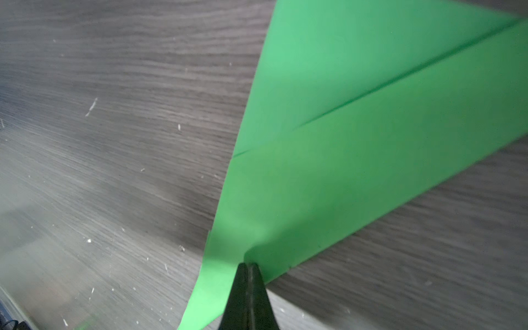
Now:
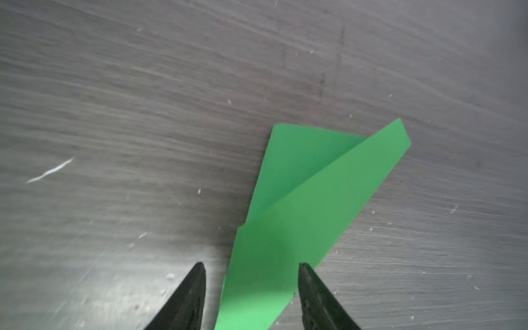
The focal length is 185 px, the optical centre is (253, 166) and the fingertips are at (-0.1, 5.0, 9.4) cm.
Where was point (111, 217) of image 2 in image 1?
[122, 149]
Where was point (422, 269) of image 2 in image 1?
out of view
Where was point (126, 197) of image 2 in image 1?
[128, 131]
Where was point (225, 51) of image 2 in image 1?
out of view
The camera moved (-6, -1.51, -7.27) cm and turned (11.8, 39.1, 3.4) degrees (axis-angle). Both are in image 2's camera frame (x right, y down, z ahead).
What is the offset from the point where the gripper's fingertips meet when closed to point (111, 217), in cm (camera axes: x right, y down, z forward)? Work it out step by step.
Same point in image 1: (122, 149)
Lens distortion: small
Corrected for the turn = (122, 149) rotated by (-11.8, -39.1, -3.4) degrees = (-419, 228)
Parallax in x = -419 - 111 = -530 px
Pixels from centre = -419 - 253 = -672 px
Depth = (focal length * move right - pixels from centre * move ahead) / parallax = (185 * (-6) - (-672) * (-7.27)) / (-530) = (-1110 - 4885.44) / (-530) = -5995.44 / (-530) = 11.3 cm
Right of the camera ~ -8.6 cm
Down from the camera ~ 2.9 cm
Offset = (right, down, depth) - fingertips = (-8.6, 2.9, 11.3) - (-0.1, 5.0, 9.4) = (-8.5, -2.1, 1.9) cm
Would the fingertips close on that exact spot? no
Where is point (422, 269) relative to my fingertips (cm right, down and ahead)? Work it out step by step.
Same point in image 1: out of view, so can't triangulate
Estimated depth ~ 18.2 cm
Right of the camera ~ 16.8 cm
Down from the camera ~ 9.5 cm
Offset = (right, down, depth) - fingertips = (16.8, 9.5, 18.2) - (-0.1, 5.0, 9.4) = (16.9, 4.5, 8.8) cm
Would the fingertips close on that exact spot? no
